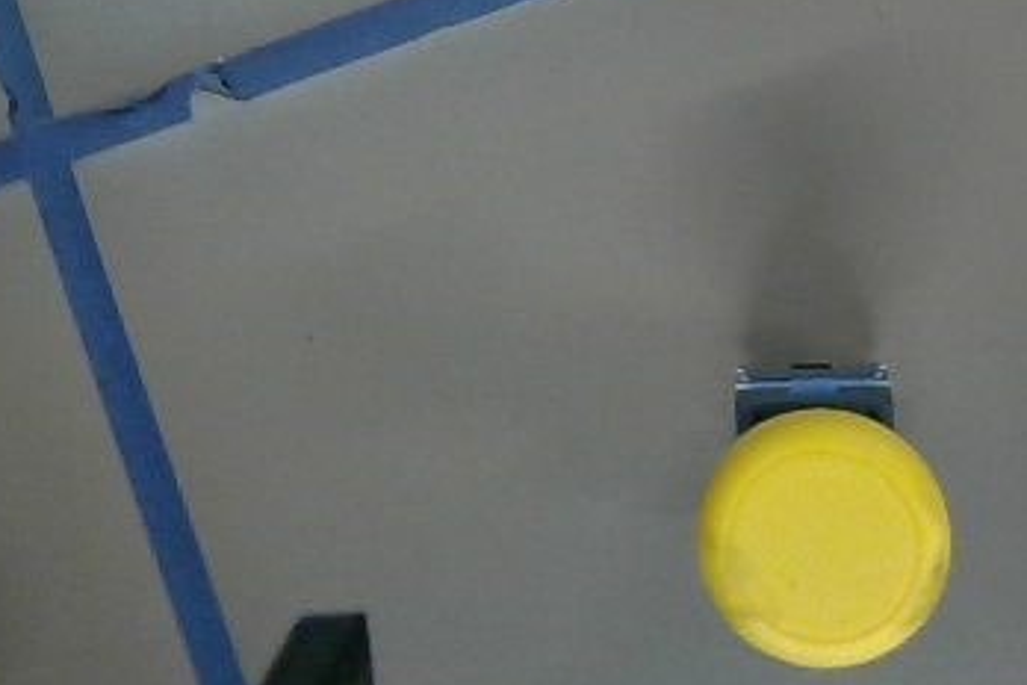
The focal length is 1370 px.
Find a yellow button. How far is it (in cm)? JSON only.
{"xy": [821, 518], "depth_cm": 22.9}
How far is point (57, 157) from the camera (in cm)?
30.2
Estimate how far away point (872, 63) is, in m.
0.29
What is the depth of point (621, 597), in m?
0.29
